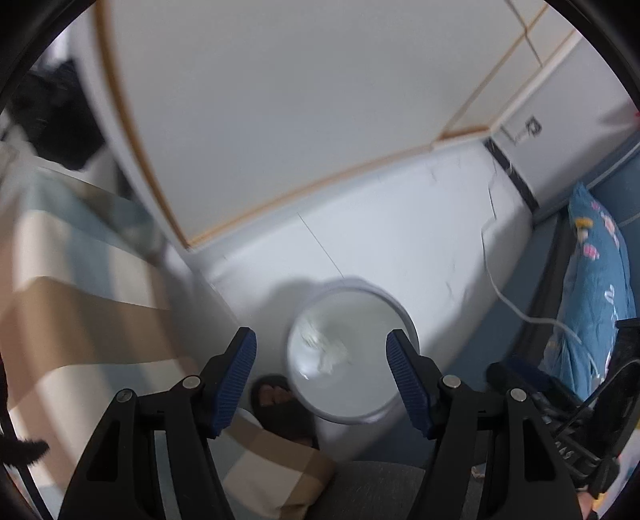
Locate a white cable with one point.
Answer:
(517, 311)

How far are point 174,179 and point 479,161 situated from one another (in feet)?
4.229

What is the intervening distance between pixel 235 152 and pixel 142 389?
11.21 inches

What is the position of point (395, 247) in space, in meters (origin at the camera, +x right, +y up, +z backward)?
(0.210, 0.069, -0.649)

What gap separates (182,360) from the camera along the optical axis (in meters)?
0.220

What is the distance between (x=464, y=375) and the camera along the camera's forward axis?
45.7cm

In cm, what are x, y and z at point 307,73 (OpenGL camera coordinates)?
(-1.3, 23.1, -21.7)

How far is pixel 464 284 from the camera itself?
0.672 meters

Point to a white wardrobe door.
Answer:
[280,100]

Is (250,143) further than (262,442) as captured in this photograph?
Yes

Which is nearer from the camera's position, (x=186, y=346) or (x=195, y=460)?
(x=195, y=460)

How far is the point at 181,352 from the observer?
0.228m

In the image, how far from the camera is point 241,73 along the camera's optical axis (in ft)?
0.569

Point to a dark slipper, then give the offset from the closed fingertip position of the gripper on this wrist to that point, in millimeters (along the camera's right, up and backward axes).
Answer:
(282, 408), offset (-68, -216, -275)

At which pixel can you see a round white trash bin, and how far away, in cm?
(394, 316), 36.9 cm

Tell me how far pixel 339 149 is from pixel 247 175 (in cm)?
19.3

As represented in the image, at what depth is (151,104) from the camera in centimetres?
14.1

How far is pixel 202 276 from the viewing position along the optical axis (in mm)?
503

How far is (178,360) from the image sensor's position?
0.211m

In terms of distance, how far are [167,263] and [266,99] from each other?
42.2cm

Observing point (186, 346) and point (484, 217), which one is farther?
point (484, 217)
